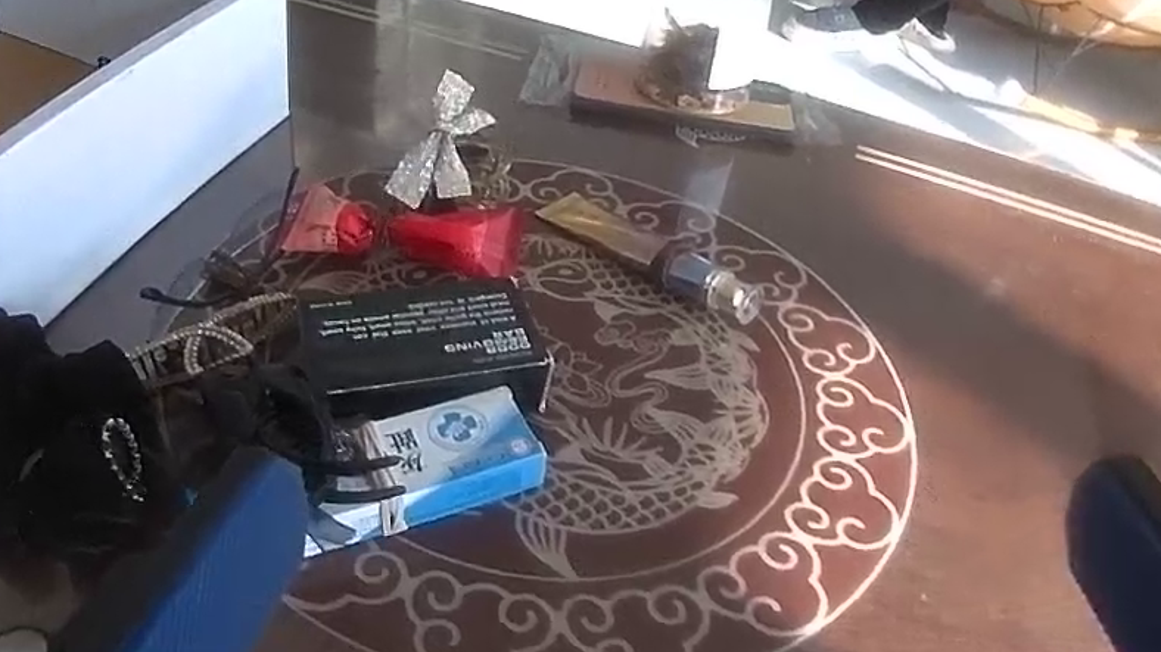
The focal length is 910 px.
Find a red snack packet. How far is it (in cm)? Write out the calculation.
Location: (456, 239)
Edges: (391, 241), (520, 241)
Span in the image = 520 - 391 = 129 px
True span: about 6.7 cm
Distance = focal length * true span / span in the image = 910 * 6.7 / 129 = 47.3 cm
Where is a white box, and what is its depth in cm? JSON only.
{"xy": [161, 40], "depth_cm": 41.0}
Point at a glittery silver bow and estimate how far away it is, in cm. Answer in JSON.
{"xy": [430, 165], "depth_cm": 46.7}
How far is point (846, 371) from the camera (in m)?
0.454
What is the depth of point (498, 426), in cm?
35.2
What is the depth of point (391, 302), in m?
0.386
